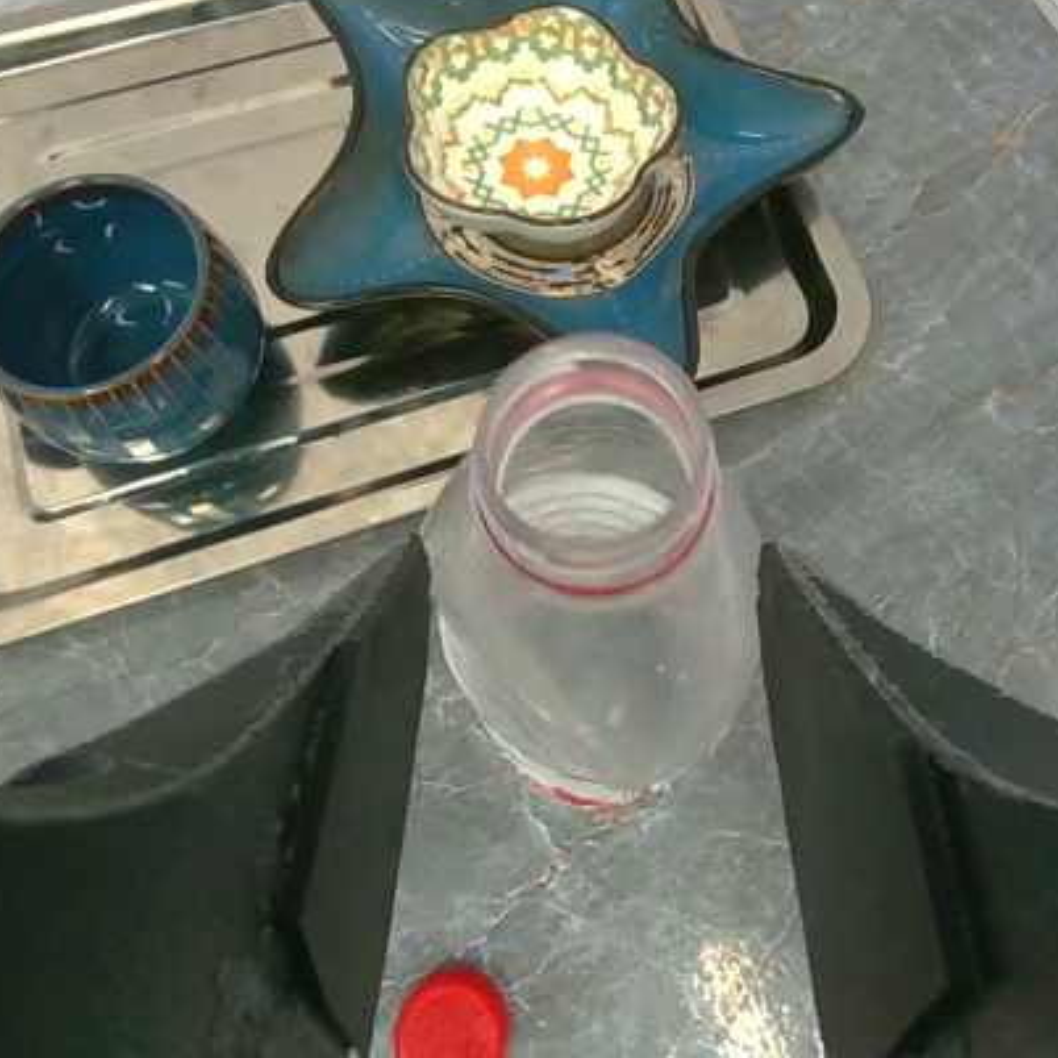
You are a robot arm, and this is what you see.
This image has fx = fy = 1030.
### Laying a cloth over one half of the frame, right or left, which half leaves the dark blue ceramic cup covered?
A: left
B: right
A

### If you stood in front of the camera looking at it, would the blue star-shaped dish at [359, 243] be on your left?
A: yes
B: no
B

